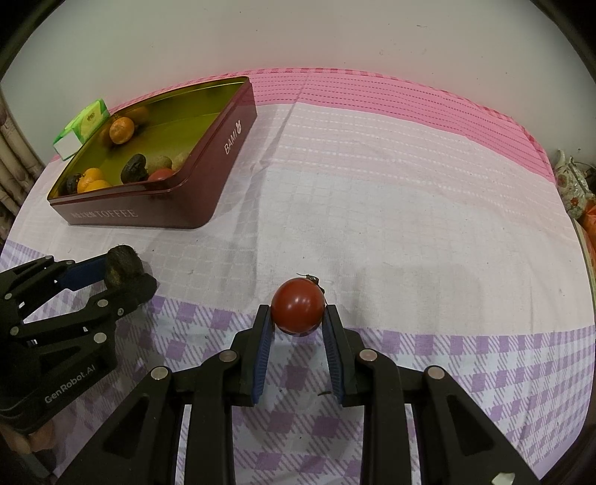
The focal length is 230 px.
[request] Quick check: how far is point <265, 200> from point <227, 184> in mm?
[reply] 41 millimetres or so.
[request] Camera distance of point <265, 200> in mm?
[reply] Close to 169 millimetres.
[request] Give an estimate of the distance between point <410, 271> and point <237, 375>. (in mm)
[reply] Looks like 121 millimetres.
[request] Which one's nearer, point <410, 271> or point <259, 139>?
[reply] That's point <410, 271>.
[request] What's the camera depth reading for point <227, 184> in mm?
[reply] Roughly 181 millimetres.
